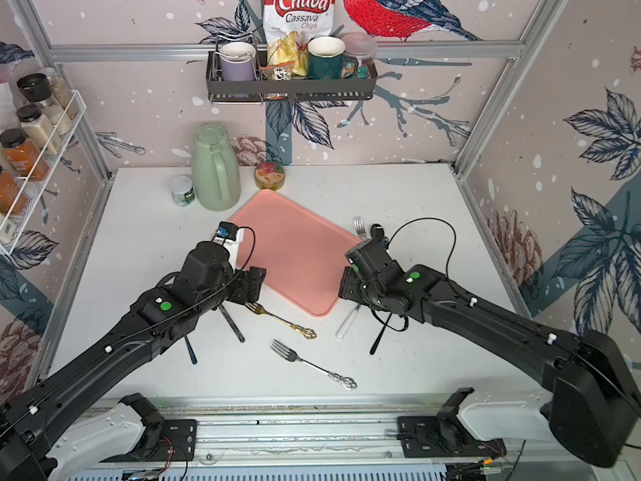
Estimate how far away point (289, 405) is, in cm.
80.9
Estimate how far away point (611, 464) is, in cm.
41.1
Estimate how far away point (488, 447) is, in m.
0.729
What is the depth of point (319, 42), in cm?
86.3
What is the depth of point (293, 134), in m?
1.211
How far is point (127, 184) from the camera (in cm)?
121.5
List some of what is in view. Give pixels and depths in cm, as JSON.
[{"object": "clear jar pink lid", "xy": [360, 49], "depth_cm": 85.8}, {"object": "dark green mug", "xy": [326, 58], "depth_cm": 80.7}, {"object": "dark lid spice jar", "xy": [35, 87], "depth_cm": 79.7}, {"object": "red Chuba chips bag", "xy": [303, 0], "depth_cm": 80.6}, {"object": "clear acrylic spice rack", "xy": [20, 125], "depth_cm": 76.9}, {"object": "small green labelled can", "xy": [183, 193], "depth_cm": 110.7}]
